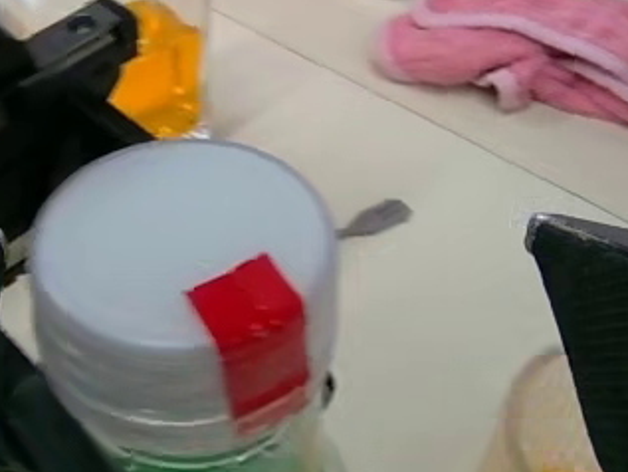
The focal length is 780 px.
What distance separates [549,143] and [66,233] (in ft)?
1.28

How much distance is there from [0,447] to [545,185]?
0.35 m

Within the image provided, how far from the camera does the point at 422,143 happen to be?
0.43 metres

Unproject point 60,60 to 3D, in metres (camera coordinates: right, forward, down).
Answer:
(-0.048, 0.142, -0.033)

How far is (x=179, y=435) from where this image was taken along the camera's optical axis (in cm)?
8.5

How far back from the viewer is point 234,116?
17.20 inches

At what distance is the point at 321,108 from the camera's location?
45.0 centimetres

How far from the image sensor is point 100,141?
0.15m

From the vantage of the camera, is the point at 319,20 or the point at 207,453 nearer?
the point at 207,453

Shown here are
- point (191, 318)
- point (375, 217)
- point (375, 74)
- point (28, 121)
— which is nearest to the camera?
point (191, 318)

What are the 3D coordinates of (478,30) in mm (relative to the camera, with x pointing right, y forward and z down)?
(93, 462, -118)

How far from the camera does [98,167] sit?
9.5 centimetres

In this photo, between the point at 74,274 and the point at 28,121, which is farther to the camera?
the point at 28,121

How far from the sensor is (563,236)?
100 millimetres

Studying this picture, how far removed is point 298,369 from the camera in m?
0.09

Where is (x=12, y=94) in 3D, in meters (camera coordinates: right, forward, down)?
(-0.053, 0.132, -0.025)

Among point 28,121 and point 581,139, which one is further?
point 581,139

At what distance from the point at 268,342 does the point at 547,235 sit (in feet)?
0.14

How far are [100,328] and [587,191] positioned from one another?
0.37 m

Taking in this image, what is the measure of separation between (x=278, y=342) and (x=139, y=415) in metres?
0.02

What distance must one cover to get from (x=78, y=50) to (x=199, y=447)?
0.292 ft

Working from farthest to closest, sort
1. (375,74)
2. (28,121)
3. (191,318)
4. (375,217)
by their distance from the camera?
(375,74), (375,217), (28,121), (191,318)

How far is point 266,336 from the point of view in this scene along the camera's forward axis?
0.259 ft
